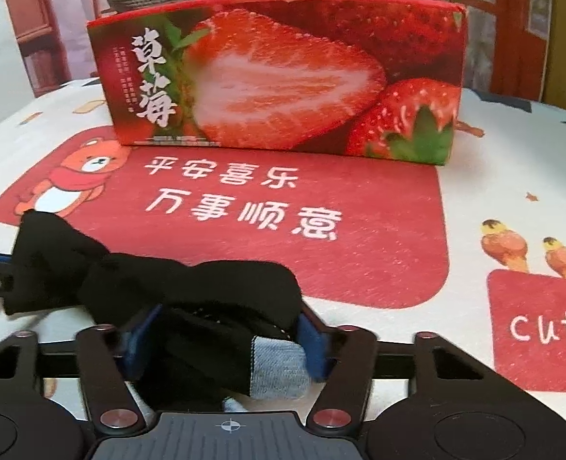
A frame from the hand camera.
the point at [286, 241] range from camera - 22.1 cm
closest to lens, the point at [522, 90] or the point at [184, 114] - the point at [184, 114]
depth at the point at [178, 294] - 12.9 cm
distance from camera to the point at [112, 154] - 32.3 cm
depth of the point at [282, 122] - 28.5 cm
